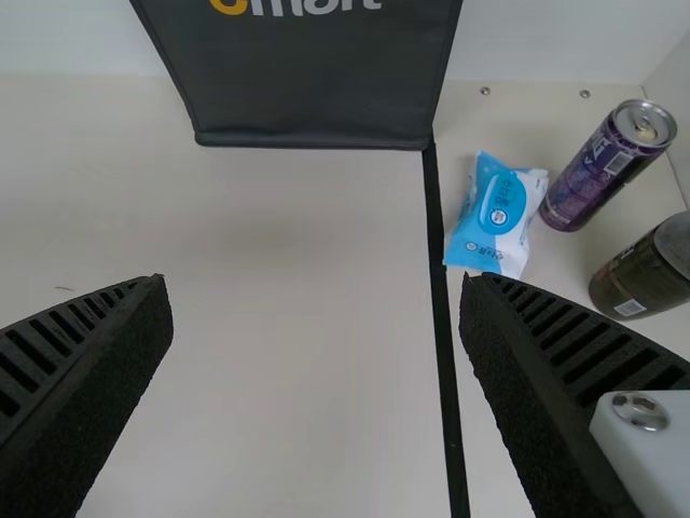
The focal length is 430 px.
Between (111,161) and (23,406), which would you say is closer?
(23,406)

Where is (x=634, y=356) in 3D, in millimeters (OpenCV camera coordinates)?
(52, 18, 75)

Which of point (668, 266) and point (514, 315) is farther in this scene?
point (668, 266)

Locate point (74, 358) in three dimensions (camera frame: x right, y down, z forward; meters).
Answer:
(-0.050, 0.019, 0.078)

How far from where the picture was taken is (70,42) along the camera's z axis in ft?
1.83

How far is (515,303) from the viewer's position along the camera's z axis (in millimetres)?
98

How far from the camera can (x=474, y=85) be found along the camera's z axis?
60.4cm

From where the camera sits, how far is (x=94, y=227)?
49.5cm

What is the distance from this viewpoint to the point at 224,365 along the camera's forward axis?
43.0 centimetres

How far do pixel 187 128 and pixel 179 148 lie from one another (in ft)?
0.11

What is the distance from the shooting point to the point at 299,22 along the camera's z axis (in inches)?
15.69

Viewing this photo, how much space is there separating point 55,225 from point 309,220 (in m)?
0.30

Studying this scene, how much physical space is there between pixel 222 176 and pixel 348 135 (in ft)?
0.55

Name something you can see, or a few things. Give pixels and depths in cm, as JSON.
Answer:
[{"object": "purple can", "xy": [596, 171], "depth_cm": 41.5}]

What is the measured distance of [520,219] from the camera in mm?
443

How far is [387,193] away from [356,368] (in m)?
0.21

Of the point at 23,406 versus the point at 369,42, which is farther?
the point at 369,42

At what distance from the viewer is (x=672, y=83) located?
1.842 ft
